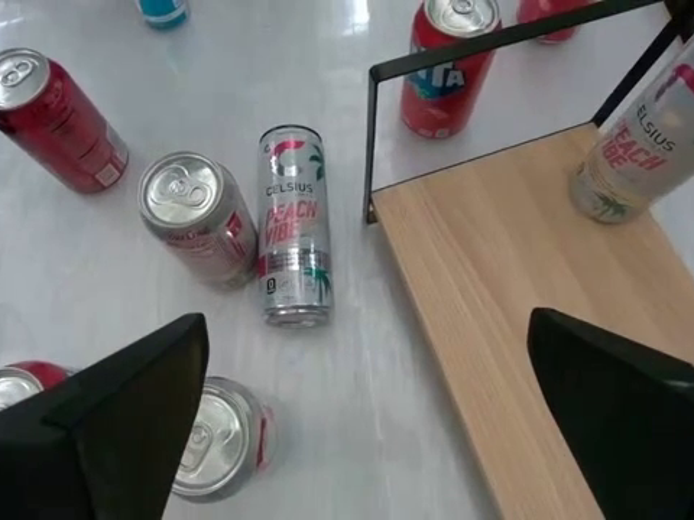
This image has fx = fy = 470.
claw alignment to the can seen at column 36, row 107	Left by 8.4 inches, then up by 1.6 inches.
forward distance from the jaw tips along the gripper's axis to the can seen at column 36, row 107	9.8 inches.
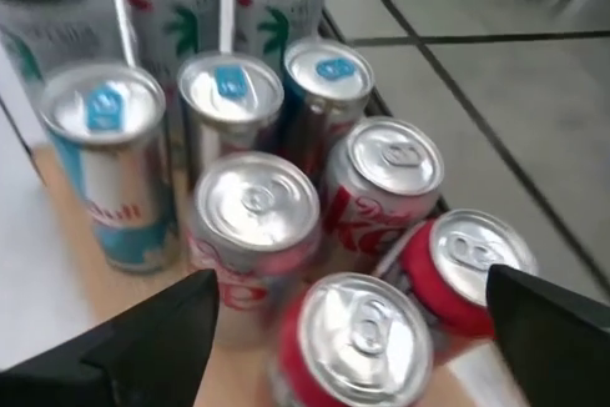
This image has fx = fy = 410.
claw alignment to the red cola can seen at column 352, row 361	Right by 0.2 inches, then down by 1.8 inches.
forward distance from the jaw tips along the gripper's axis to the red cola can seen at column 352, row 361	1.1 inches.
